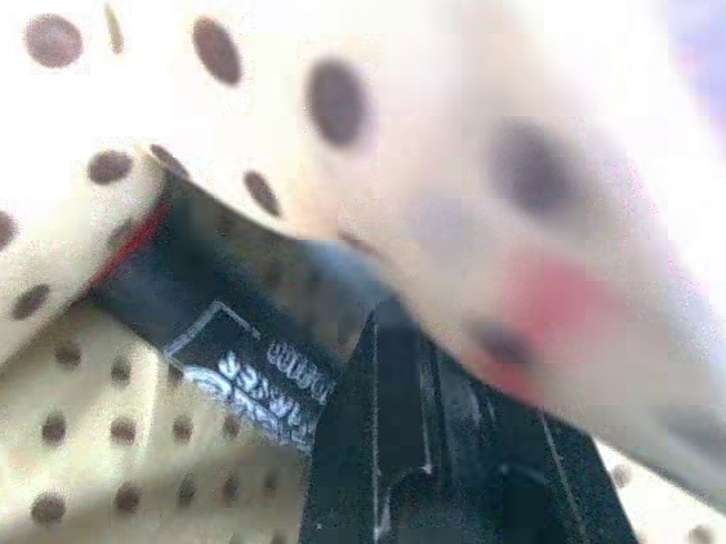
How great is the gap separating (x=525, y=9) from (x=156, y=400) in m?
0.081

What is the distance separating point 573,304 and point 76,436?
7.9 cm

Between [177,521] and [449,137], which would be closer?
[449,137]

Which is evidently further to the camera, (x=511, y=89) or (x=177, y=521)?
(x=177, y=521)

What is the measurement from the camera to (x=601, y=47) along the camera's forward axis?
0.052 meters

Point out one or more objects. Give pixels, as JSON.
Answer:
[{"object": "dark marker", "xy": [213, 306]}]

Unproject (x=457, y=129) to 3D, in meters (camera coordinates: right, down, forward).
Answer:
(0.011, -0.017, 0.061)

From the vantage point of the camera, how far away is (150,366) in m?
0.088

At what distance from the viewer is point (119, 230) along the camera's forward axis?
6.6 centimetres

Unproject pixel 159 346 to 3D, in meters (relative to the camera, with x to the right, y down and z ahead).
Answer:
(-0.033, 0.012, 0.083)

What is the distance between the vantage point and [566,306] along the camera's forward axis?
63mm

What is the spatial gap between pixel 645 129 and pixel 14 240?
0.071 meters

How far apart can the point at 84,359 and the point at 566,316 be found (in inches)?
2.94

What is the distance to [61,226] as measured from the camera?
6.1 cm

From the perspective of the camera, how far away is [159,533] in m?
0.090

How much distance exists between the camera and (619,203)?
0.056 meters

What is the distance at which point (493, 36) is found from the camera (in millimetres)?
54

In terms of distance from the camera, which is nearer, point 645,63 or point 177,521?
point 645,63
